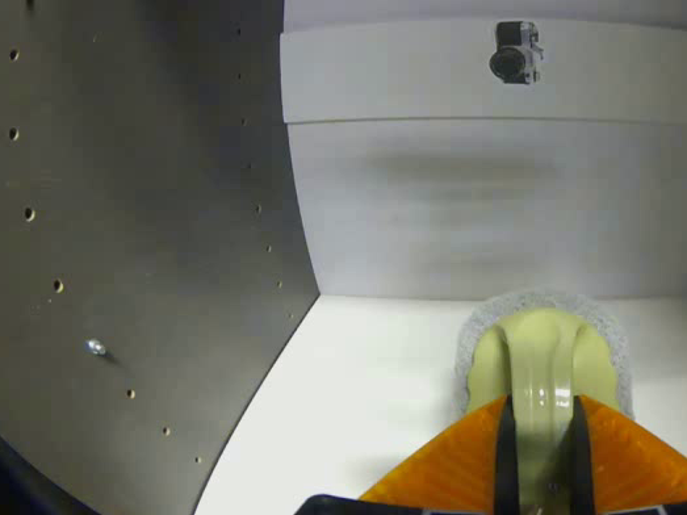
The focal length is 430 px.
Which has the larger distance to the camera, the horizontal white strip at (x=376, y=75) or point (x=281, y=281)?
Point (x=281, y=281), I'd say.
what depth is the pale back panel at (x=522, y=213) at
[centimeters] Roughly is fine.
I'd say 26 cm.
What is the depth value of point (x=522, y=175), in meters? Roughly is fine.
Roughly 0.25 m.
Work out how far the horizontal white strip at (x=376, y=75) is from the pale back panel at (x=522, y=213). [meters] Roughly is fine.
approx 0.14 m
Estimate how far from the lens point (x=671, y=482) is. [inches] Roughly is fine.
Point (x=671, y=482) sits about 3 in away.
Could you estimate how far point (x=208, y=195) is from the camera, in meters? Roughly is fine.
Looks like 0.24 m.
